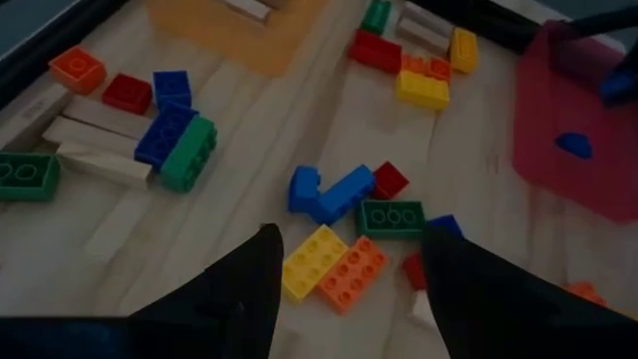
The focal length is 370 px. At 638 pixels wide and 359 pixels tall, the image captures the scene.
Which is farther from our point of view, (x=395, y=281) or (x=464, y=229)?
(x=464, y=229)

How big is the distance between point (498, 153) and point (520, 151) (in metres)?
0.025

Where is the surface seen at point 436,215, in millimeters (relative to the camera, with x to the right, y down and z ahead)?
(124, 38, 391)

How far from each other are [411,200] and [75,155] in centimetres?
31.2

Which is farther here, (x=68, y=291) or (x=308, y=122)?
(x=308, y=122)

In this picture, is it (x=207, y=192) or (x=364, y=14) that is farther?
(x=364, y=14)

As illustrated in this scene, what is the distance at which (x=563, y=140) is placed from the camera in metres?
0.483

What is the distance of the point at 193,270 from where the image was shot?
0.303m

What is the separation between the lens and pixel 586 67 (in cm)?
55.8

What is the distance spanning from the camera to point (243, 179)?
1.164 feet

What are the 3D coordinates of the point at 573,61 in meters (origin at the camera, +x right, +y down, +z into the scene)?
(0.388, -0.180, 0.559)

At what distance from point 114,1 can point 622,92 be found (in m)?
0.602

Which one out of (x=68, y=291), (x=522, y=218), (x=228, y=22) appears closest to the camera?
(x=68, y=291)

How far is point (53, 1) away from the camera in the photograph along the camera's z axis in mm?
1460

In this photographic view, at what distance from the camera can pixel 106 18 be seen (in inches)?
16.01

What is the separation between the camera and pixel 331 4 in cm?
52.3

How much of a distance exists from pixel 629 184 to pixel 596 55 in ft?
0.652

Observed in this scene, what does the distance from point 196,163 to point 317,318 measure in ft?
0.551

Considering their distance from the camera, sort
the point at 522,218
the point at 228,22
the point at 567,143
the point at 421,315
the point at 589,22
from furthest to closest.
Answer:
the point at 589,22 → the point at 567,143 → the point at 522,218 → the point at 228,22 → the point at 421,315

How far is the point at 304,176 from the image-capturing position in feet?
1.099

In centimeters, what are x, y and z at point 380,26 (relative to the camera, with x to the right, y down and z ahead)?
(8.2, -20.4, 49.5)

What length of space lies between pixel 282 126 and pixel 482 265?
1.097 ft

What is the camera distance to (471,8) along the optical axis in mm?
566
